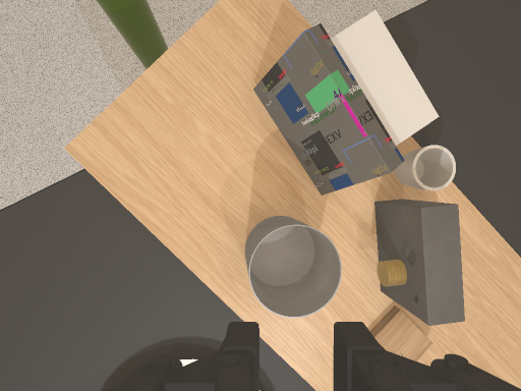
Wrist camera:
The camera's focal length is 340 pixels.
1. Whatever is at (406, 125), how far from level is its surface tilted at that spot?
0°
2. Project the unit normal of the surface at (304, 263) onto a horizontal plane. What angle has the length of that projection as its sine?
1°
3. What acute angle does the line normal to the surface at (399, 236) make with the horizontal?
0°
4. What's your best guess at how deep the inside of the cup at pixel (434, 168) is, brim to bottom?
4 cm
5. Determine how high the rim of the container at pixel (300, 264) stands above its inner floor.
8 cm
